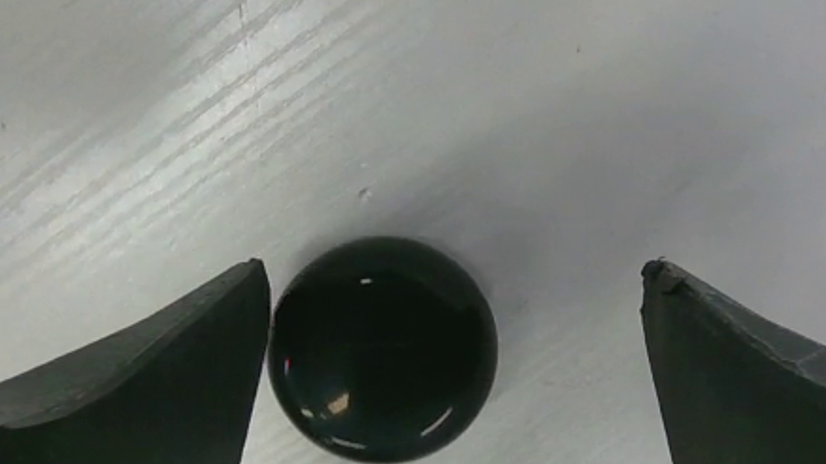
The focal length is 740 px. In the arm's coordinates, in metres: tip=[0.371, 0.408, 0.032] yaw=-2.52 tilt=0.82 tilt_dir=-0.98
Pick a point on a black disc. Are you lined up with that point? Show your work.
Black disc: at (381, 355)
Spot straight below the gripper: (454, 272)
Gap right in the picture ≈ -0.015 m
Gap up in the picture ≈ -0.016 m
Picture right, in the arm's axes = (cos(yaw), sin(yaw)) = (cos(-2.52), sin(-2.52)) = (-0.813, -0.582)
Picture up, in the arm's axes = (-sin(yaw), cos(yaw)) = (0.582, -0.813)
Move = gap right × picture right + gap up × picture up = -0.015 × (-0.813, -0.582) + (-0.016) × (0.582, -0.813) = (0.003, 0.022) m
New position = tip + move = (0.371, 0.408) + (0.003, 0.022) = (0.374, 0.430) m
Distance to move = √(0.003² + 0.022²) = 0.022 m
Lined up (within 0.02 m)? 0.022 ≥ 0.02, so no
